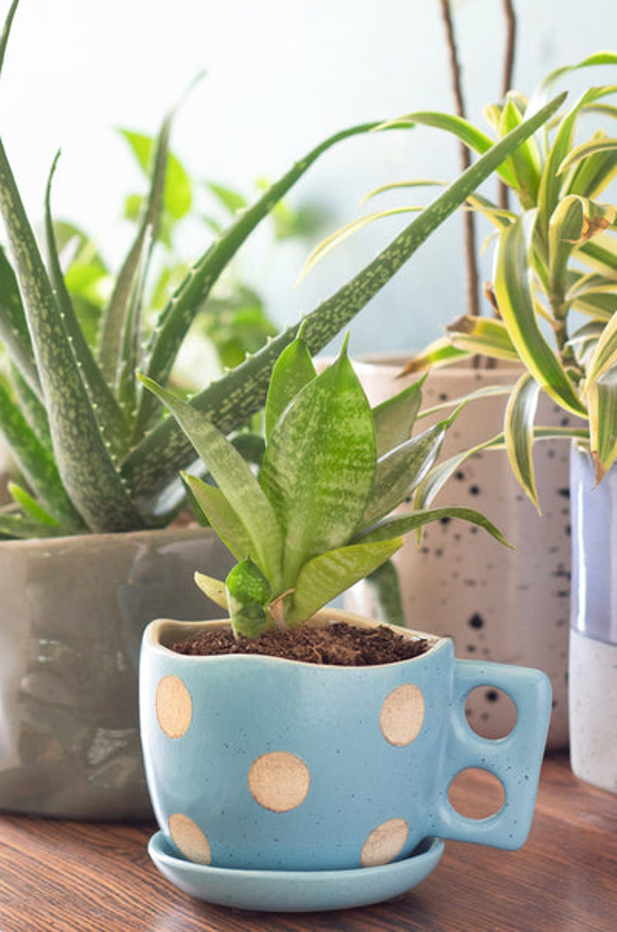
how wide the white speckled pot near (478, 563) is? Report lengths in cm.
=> 10 cm
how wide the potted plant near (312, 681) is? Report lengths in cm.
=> 13 cm
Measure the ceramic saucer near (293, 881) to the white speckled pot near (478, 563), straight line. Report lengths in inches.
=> 9 in
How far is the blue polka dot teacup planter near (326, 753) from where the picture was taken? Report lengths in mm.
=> 534 mm
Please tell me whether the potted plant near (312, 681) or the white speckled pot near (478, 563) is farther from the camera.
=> the white speckled pot
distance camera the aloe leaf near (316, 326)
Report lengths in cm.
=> 63 cm
